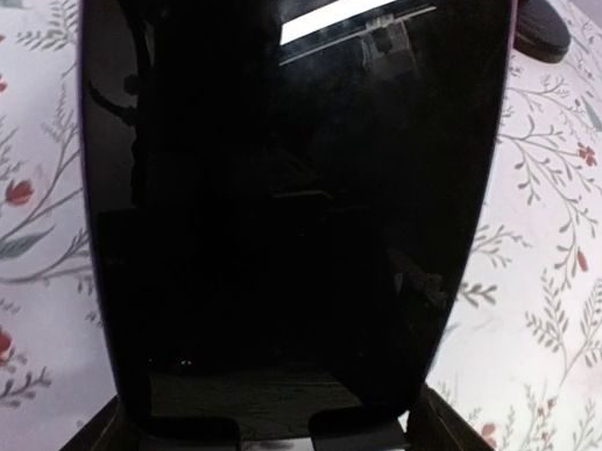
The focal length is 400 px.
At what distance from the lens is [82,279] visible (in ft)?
0.353

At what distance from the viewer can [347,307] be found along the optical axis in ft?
0.225

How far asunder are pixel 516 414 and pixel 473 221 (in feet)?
0.333

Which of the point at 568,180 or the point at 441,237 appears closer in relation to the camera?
the point at 441,237

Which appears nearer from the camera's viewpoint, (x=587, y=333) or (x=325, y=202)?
(x=325, y=202)

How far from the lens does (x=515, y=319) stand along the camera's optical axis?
137 mm

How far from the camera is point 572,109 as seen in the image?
0.697 feet

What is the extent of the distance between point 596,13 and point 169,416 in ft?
1.747

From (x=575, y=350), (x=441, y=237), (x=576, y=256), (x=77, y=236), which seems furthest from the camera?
(x=576, y=256)

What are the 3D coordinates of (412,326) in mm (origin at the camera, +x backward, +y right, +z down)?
(-74, 22, 20)

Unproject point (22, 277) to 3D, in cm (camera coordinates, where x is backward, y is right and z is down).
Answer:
(-10.2, -8.7, 1.7)

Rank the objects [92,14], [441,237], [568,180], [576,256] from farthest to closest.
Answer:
[568,180], [576,256], [441,237], [92,14]

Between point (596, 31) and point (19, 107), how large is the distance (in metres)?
0.489

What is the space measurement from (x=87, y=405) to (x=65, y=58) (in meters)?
0.139

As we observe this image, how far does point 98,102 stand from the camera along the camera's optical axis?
0.046m

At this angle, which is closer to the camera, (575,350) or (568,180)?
(575,350)

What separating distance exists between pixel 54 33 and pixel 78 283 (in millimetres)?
124

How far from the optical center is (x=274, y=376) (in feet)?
0.241

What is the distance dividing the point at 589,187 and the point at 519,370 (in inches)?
4.81

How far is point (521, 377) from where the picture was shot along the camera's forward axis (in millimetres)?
127

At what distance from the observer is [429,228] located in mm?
64

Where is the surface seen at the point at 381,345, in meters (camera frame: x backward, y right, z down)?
(-0.075, 0.016, 0.024)

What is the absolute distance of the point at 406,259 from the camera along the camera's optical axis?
66 mm
